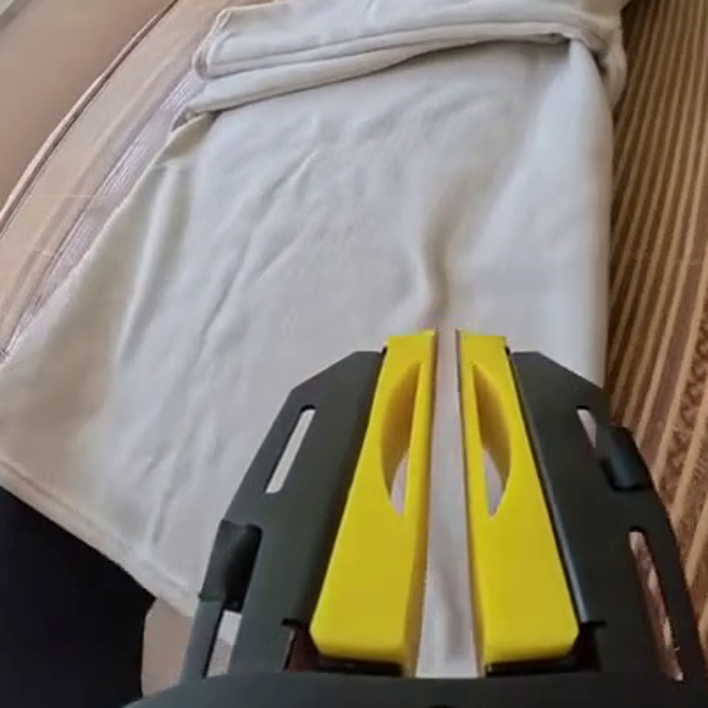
(1) Determine whether point 577,317 is located at a distance greater than 150 mm from the camera. Write 1 for yes and 0 for no.
Solution: 1
(2) How much distance lies between point 190,169 and point 34,285, point to point?
Solution: Roughly 350 mm.
(3) Could you estimate how far point 429,144 is from the camera?
Solution: Depth: 358 mm.
(4) Is point 436,229 or point 34,285 the nearer one?
Solution: Point 436,229, by the look of it.
(5) Depth to point 190,169, please.
Solution: It's roughly 521 mm from the lens.
(6) Compared with point 440,21, is point 563,113 closer to the camera? Write 1 for yes and 0 for no.
Solution: 1
